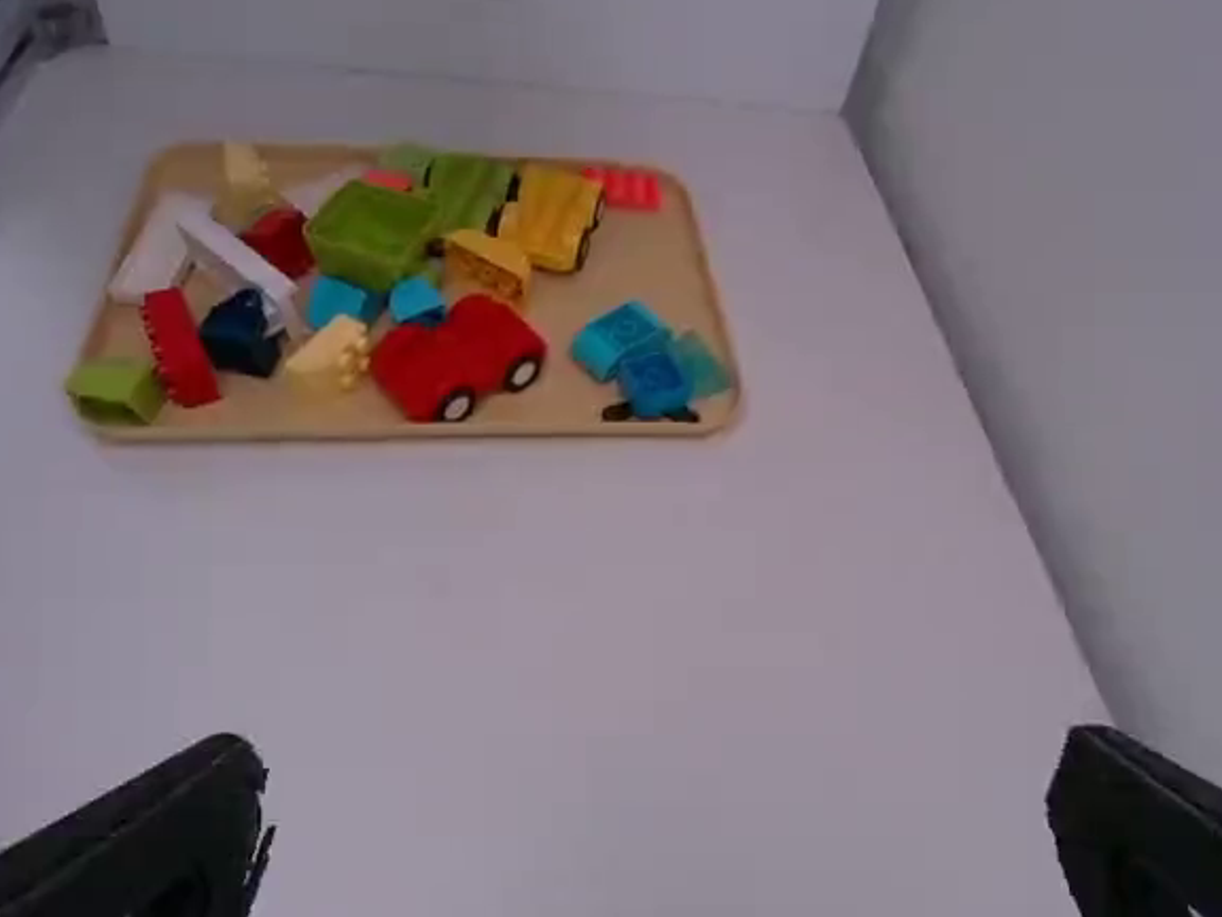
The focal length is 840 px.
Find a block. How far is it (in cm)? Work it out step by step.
Position in the image: (109, 389)
Edges: (115, 359), (115, 421)
Span in the image = 421 - 359 = 62 px
True span ≈ 3.4 cm
Depth = focal length × true span / span in the image = 840 × 3.4 / 62 = 46.1 cm
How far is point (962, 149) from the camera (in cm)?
62.6
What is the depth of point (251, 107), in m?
0.640
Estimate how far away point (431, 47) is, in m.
0.690
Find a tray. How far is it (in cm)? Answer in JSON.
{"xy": [646, 260], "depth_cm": 59.9}
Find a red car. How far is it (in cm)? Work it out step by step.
Position in the image: (480, 351)
Edges: (386, 394), (525, 325)
Span in the image = √((525 - 386)² + (394 - 325)²) = 155 px
True span ≈ 9.1 cm
Depth = focal length × true span / span in the image = 840 × 9.1 / 155 = 49.3 cm
